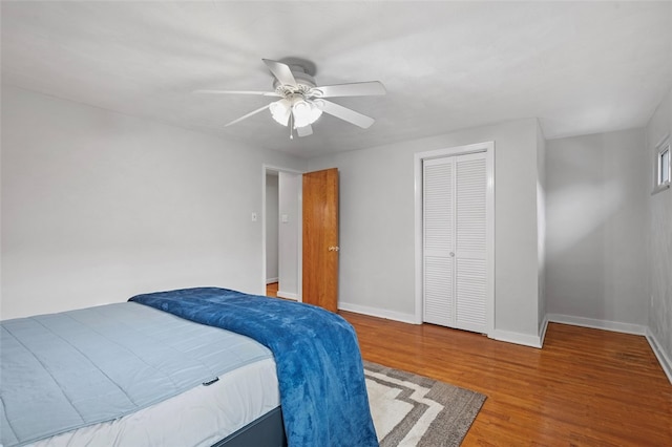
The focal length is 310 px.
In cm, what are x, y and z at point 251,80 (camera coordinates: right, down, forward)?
(-67, -113, 245)

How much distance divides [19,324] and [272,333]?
1510mm

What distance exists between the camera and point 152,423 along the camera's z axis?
3.24 feet

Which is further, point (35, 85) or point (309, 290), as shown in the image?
point (309, 290)

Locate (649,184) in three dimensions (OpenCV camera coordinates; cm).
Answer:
(359, -45, 356)

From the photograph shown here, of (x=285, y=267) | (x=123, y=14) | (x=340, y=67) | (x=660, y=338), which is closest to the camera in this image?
(x=123, y=14)

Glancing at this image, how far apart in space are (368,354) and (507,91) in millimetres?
2741

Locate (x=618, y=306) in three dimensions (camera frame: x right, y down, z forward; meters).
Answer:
(3.51, 1.04, 3.87)

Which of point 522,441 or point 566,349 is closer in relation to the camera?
point 522,441

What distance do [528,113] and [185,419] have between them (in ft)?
12.3

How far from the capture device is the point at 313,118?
233cm

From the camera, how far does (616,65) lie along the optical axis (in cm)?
226

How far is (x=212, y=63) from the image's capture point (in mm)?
2215

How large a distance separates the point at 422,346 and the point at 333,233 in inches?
80.0

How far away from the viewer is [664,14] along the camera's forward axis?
1708 millimetres

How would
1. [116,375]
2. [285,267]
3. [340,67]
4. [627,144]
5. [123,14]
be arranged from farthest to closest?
1. [285,267]
2. [627,144]
3. [340,67]
4. [123,14]
5. [116,375]

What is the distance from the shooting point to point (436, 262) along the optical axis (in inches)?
160

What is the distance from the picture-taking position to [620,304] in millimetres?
3859

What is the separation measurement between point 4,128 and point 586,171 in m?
6.12

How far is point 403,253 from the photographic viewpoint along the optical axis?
426cm

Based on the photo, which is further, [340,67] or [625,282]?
[625,282]

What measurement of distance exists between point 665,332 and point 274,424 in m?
3.58

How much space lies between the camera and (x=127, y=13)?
171 centimetres
